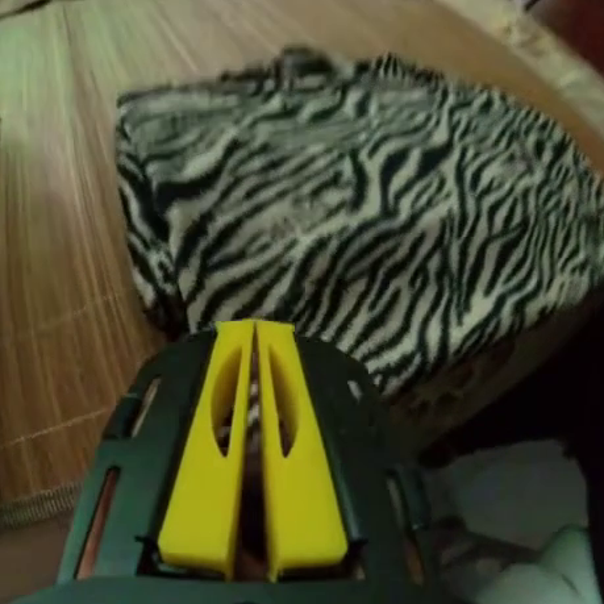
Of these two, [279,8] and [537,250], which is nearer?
[537,250]

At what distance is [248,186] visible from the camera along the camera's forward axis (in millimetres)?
287

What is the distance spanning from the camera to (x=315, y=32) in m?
0.523

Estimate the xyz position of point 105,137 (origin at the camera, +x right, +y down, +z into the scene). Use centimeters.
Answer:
(-18.5, -16.5, 31.2)

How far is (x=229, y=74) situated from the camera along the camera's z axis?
38.2 centimetres

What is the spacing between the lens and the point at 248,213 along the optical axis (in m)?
0.275

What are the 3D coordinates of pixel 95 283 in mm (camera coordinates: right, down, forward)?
(-147, -15, 240)

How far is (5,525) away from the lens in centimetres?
15.1

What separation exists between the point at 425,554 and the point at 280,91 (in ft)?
1.420

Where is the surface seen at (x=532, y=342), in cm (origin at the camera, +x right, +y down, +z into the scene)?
(21.8, 3.4, 31.7)

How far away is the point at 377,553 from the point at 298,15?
2.414 feet

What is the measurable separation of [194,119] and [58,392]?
0.261 meters

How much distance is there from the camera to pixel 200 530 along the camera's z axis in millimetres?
60

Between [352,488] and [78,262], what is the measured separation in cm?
25.8

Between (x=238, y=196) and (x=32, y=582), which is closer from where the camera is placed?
(x=32, y=582)

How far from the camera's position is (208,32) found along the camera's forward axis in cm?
45.7

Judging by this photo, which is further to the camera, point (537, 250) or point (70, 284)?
point (537, 250)

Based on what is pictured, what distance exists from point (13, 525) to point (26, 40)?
25.22 inches

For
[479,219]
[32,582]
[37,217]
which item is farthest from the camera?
[479,219]

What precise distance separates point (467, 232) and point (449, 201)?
0.035 metres

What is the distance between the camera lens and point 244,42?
1.499 ft

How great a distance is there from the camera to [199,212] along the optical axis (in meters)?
0.260

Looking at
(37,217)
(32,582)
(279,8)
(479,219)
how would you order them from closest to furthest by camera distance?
(32,582) < (37,217) < (479,219) < (279,8)
